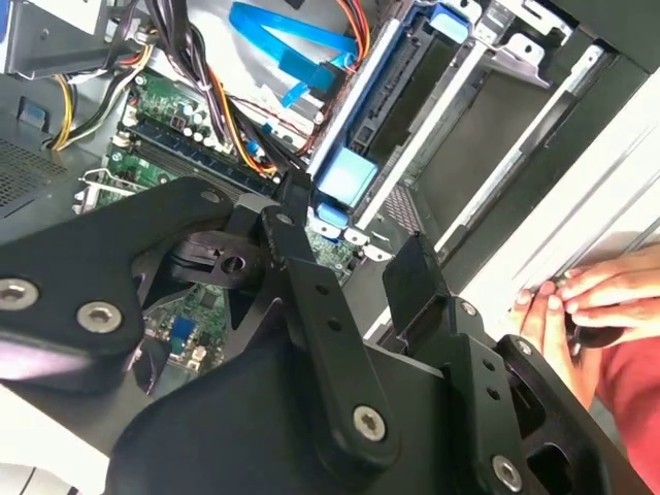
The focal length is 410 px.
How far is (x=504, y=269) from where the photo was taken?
0.427 meters

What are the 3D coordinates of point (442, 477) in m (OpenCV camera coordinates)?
(0.019, 0.038, 0.067)

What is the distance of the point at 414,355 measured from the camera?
0.371 ft

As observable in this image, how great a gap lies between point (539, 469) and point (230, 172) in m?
0.302

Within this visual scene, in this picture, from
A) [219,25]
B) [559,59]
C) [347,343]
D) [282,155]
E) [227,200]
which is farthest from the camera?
[219,25]

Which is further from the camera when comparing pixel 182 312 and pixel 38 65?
pixel 182 312

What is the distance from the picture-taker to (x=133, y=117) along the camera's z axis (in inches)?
12.95

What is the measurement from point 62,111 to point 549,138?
1.231ft

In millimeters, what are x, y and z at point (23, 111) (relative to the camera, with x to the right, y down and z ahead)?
(-264, -116, 350)

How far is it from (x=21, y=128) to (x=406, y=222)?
33.9 cm

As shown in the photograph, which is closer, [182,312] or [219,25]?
[219,25]

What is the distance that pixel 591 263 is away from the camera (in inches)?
16.55

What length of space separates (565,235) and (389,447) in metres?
0.415

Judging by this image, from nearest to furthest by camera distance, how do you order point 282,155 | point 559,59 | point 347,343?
point 347,343 < point 559,59 < point 282,155

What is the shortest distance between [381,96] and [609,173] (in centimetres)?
29.2

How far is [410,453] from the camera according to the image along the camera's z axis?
0.068 metres

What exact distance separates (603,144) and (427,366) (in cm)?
36.8

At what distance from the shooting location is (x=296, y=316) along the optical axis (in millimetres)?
79

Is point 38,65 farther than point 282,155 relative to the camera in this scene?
No

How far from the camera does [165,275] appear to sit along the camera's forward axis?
0.096 meters

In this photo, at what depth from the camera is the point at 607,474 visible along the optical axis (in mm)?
80

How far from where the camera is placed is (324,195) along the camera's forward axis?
0.739ft

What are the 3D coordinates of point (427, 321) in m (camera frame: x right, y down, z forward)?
(0.029, 0.022, 0.120)
